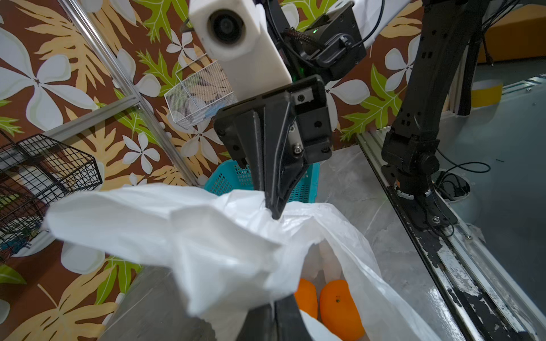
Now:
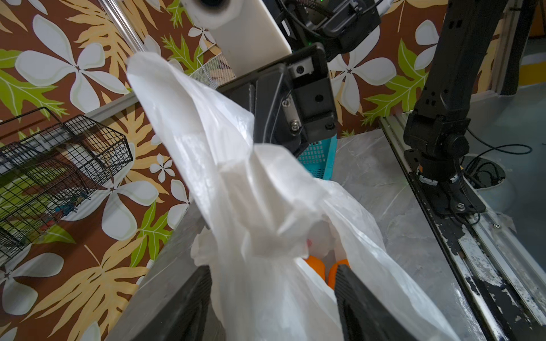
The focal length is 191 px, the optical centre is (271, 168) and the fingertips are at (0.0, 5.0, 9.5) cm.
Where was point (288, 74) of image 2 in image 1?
[292, 102]
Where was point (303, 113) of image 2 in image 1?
[303, 137]
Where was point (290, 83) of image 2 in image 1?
[294, 110]
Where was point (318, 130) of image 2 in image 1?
[316, 153]
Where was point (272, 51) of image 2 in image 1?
[275, 80]
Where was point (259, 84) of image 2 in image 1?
[267, 111]
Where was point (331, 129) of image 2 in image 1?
[326, 152]
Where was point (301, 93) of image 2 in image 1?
[301, 119]
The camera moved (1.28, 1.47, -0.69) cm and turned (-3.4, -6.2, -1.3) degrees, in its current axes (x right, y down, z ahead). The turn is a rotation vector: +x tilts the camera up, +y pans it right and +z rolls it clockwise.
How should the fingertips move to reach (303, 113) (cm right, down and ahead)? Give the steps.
In image 1: (303, 137)
Lens distortion: small, but non-square pixels can throw off triangulation
Depth by eye: about 15.8 cm
Right of the camera: about 2.6 cm
Down from the camera: about -4.3 cm
From the fingertips = (right, down, depth) - fingertips = (2.6, -4.3, 15.8) - (0.0, 5.0, 9.5) = (2.6, -9.3, 6.3) cm
Between the fingers? no
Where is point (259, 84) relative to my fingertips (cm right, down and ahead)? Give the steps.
In image 1: (267, 111)
Lens distortion: small, but non-square pixels can throw off triangulation
Depth by eye: about 13.1 cm
Right of the camera: about -0.8 cm
Down from the camera: about -5.4 cm
From the fingertips = (right, down, depth) - fingertips = (-0.8, -5.4, 13.1) - (0.0, 5.0, 9.5) = (-0.8, -10.4, 3.6) cm
Between the fingers? no
